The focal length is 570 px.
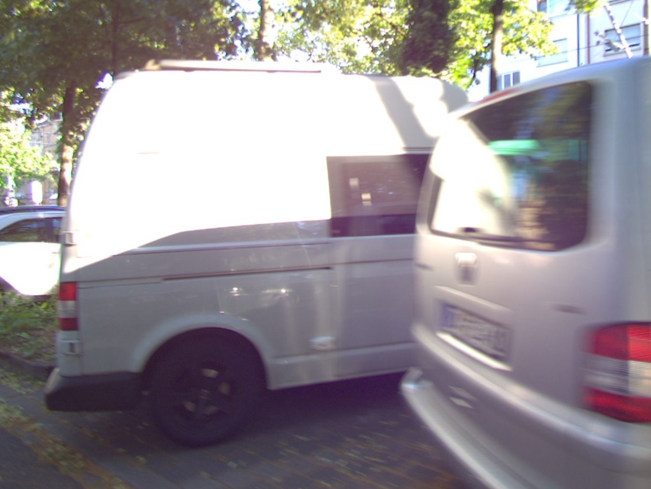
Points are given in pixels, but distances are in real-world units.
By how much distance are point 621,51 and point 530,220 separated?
613 millimetres

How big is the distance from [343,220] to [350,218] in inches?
2.1

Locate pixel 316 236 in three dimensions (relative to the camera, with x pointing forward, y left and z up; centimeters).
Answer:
(388, 6, 6)

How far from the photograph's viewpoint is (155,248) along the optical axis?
12.1 feet

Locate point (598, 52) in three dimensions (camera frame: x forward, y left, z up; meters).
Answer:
(1.77, -0.90, 0.61)

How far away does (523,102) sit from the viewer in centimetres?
204

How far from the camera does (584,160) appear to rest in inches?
67.6

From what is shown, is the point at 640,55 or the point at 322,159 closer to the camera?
the point at 640,55

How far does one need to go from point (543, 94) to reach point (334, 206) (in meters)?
2.06

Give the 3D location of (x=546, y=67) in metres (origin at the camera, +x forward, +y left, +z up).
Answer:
(2.04, -0.83, 0.64)

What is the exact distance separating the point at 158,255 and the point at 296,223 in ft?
2.84

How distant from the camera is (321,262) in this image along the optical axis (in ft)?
12.7

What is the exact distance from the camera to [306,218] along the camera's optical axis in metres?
3.88

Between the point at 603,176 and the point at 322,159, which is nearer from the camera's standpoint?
the point at 603,176

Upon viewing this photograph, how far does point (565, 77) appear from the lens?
1843 mm

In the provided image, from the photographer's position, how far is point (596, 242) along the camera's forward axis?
1.65 meters

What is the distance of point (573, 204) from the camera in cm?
172

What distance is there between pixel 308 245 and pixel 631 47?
7.92 feet

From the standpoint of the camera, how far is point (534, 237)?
1.88 m

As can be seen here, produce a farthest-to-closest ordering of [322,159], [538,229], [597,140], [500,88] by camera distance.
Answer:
[322,159] → [500,88] → [538,229] → [597,140]

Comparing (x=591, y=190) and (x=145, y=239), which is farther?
(x=145, y=239)

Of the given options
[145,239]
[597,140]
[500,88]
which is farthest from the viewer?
[145,239]

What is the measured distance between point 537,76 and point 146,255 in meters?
2.52
